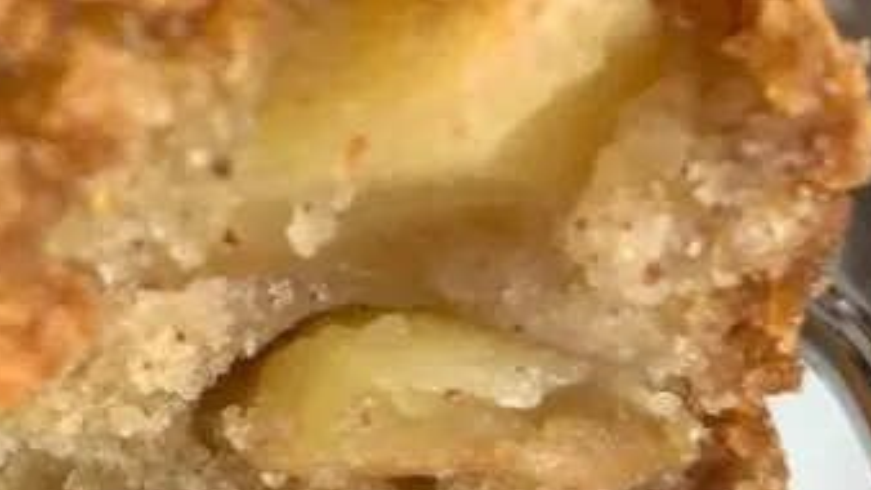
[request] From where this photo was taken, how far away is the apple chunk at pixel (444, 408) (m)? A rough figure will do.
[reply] 0.12m.
